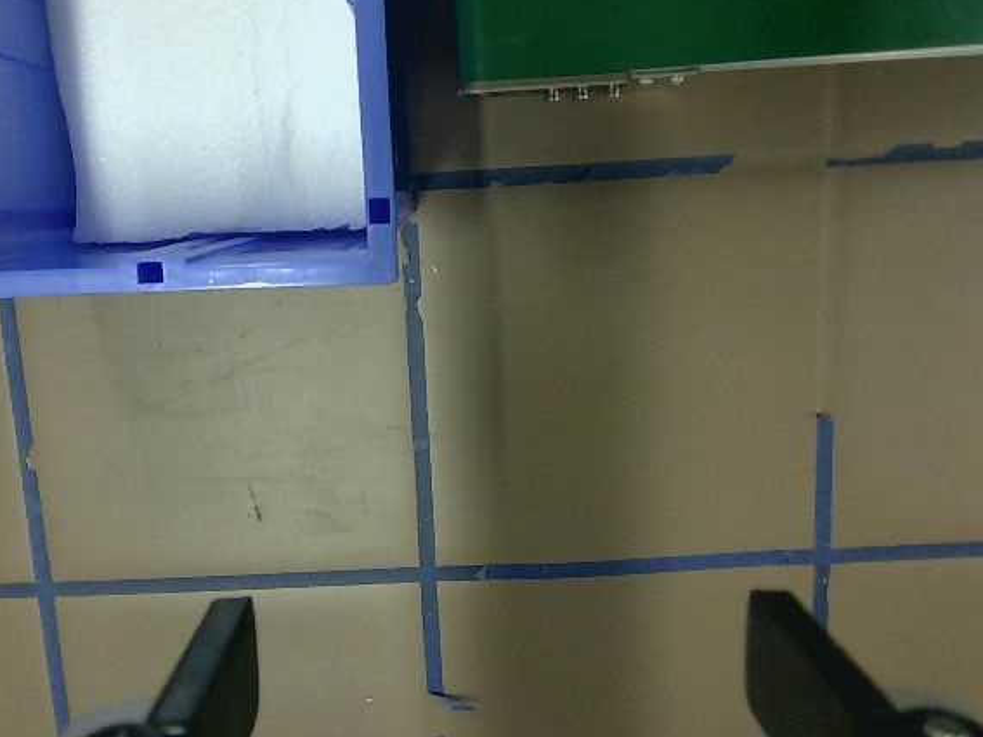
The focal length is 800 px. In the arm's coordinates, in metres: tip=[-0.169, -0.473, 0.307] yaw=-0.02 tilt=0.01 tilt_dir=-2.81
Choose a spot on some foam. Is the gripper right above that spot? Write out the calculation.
Foam: at (203, 21)
Where the gripper would land: (464, 361)
Error right in the image ≈ -0.134 m
Error up in the image ≈ 0.186 m
Image right, in the arm's axes = (cos(yaw), sin(yaw)) = (cos(-0.02), sin(-0.02)) = (1.000, -0.020)
Image up, in the arm's axes = (-sin(yaw), cos(yaw)) = (0.020, 1.000)
Move = error right · image right + error up · image up = -0.134 · (1.000, -0.020) + 0.186 · (0.020, 1.000) = (-0.130, 0.189) m
New position = tip + move = (-0.169, -0.473) + (-0.130, 0.189) = (-0.299, -0.284) m
Distance to move = √((-0.130)² + 0.189²) = 0.229 m
Lined up (within 0.02 m)? 0.229 ≥ 0.02, so no
